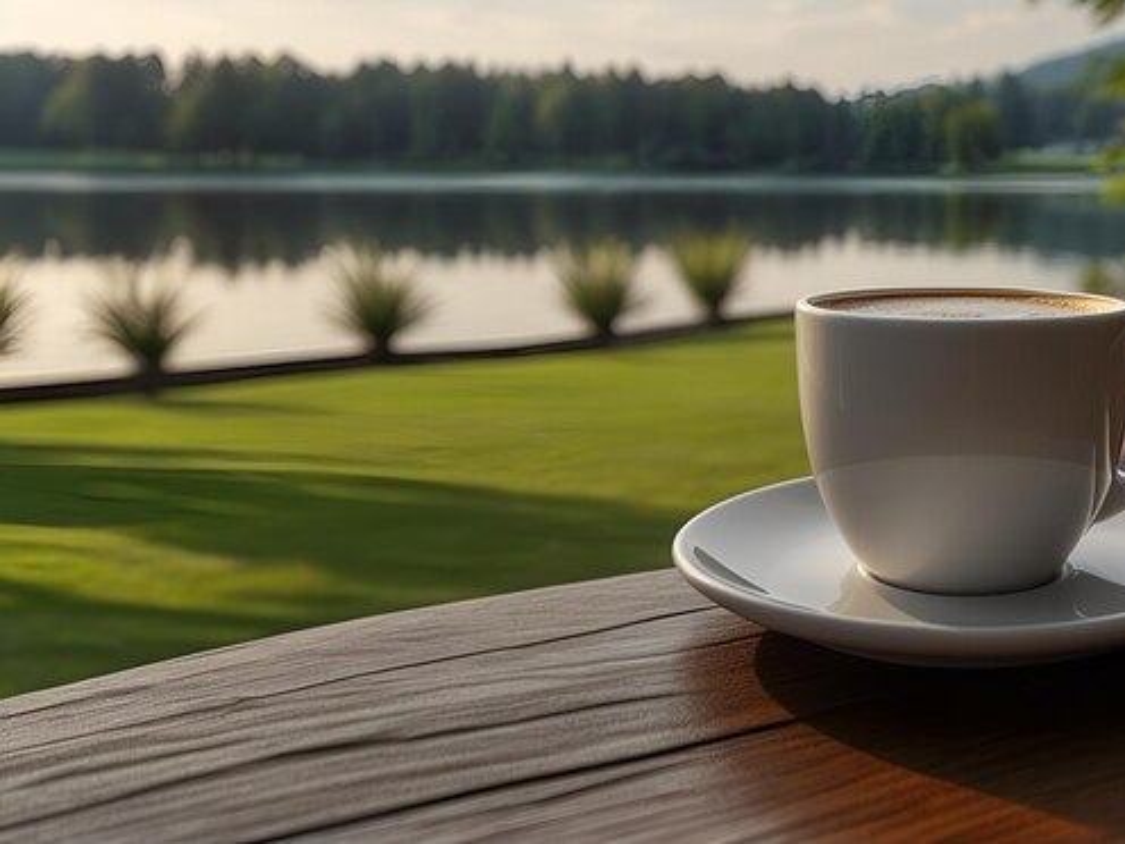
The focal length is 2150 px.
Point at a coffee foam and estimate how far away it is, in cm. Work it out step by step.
Location: (969, 305)
Opposite edges: (817, 302), (1117, 307)
Size in the image = √((1117 - 817)² + (307 - 302)²) = 300 px
Physical size ≈ 7.8 cm
Depth = focal length · physical size / size in the image = 2150 · 7.8 / 300 = 55.9 cm
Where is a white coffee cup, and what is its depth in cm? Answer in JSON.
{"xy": [985, 425], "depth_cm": 50.7}
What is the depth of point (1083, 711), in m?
0.485
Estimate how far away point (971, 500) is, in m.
0.515
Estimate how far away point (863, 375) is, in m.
0.514
